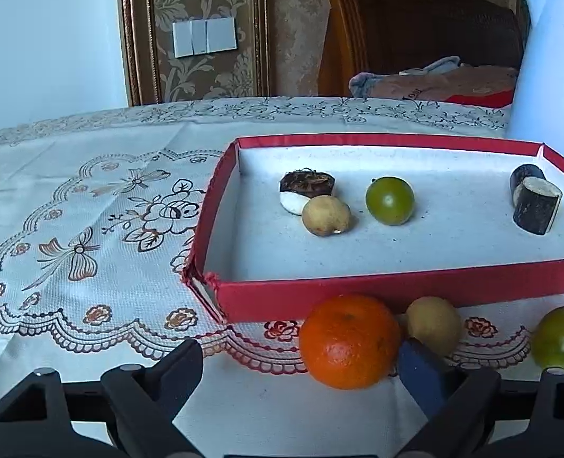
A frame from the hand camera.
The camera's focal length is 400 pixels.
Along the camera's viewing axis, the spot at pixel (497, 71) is 154 cm out.
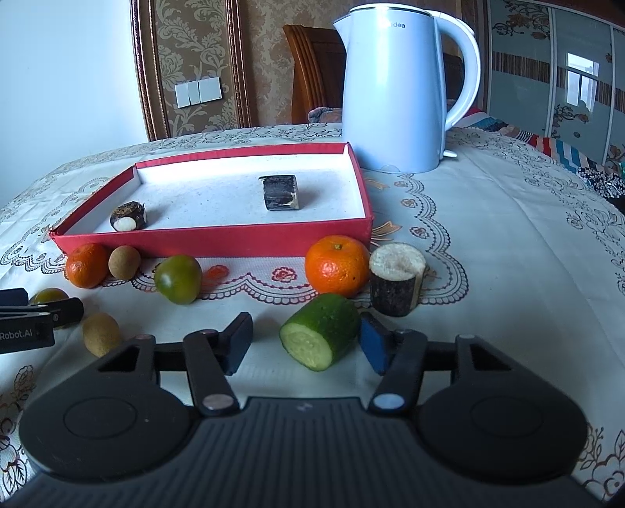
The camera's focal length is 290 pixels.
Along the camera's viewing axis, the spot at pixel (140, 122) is 85 cm out.
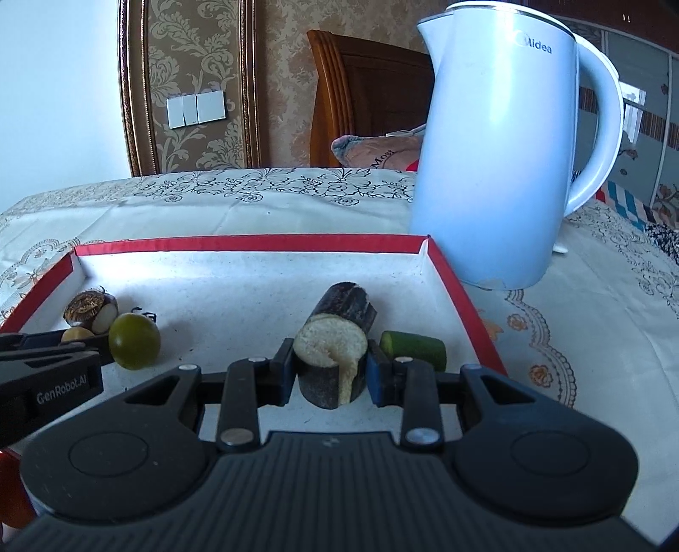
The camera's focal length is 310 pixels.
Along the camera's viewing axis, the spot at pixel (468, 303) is 17 cm out.
